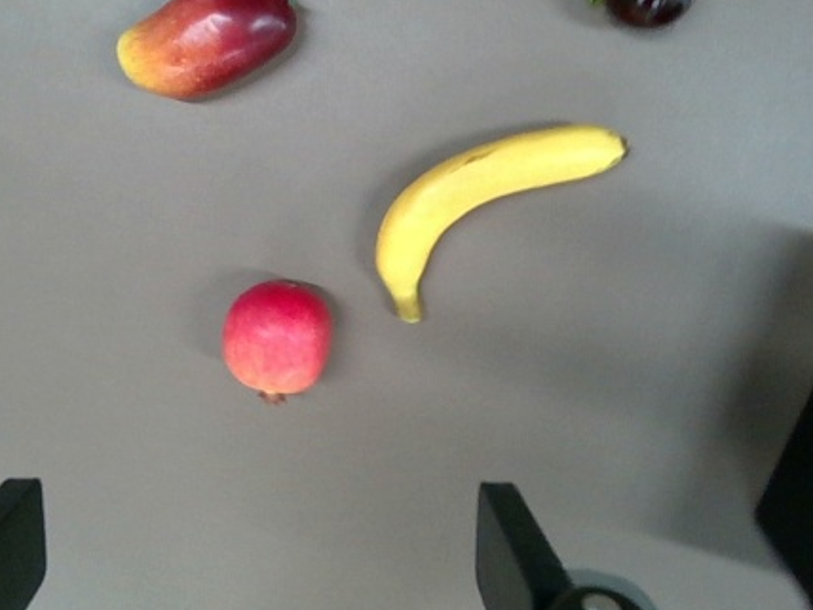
Which horizontal direction does the banana take toward the apple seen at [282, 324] in this image, right or left?

left

Moving forward 70 centimetres, would the gripper's fingertips stop short of the apple? True or false?

false

Quick question: up or down in the image to get the gripper away from the banana?

down

Toward the apple, does the banana need to move up or down in the image?

down

If the gripper travels 60 centimetres the way it's pointing, do its fingertips pass the point level with the banana? True or false?

true

